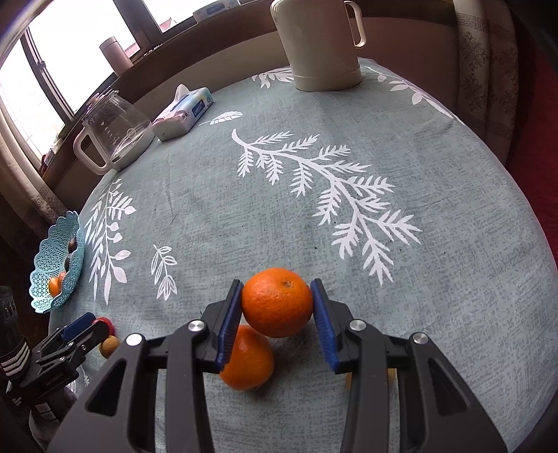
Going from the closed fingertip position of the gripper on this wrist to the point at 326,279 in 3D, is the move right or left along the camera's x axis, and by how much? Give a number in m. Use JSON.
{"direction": "right", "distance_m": 0.032}

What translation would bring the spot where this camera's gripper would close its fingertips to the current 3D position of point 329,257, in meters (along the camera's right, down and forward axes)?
(0.036, -0.018, 0.017)

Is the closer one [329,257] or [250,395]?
[250,395]

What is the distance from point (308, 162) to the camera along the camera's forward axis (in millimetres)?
205

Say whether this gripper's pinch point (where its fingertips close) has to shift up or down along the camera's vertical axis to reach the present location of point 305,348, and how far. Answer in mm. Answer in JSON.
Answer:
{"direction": "down", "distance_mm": 37}

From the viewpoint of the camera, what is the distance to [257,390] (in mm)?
107

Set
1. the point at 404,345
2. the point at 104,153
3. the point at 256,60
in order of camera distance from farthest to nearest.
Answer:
the point at 256,60
the point at 104,153
the point at 404,345

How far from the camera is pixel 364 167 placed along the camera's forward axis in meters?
0.177

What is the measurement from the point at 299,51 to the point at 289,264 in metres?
0.323

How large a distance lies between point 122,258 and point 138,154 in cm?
32.0

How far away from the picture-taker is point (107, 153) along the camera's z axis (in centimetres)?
38.0

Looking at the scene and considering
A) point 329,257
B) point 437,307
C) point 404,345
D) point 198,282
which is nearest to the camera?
point 404,345

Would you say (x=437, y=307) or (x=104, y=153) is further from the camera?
(x=104, y=153)

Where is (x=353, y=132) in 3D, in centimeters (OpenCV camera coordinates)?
(8.4, -10.8, 20.9)

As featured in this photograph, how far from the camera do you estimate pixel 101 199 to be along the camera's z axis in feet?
1.190

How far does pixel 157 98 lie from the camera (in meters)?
0.500

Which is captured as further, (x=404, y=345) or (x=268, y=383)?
(x=268, y=383)

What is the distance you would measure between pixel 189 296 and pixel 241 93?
412mm

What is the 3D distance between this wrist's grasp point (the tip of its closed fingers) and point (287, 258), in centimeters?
3.1

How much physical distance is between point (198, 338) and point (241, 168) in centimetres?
19.5

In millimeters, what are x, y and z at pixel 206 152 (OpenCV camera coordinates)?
(-101, -110, 279)

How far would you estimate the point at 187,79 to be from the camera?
0.475 m

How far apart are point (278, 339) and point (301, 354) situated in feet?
0.060

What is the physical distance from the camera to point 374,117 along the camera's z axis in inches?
8.34

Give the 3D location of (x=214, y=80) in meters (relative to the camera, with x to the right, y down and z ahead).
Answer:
(-0.181, -0.434, 0.491)

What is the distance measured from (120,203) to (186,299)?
27.2 cm

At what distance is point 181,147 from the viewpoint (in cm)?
31.3
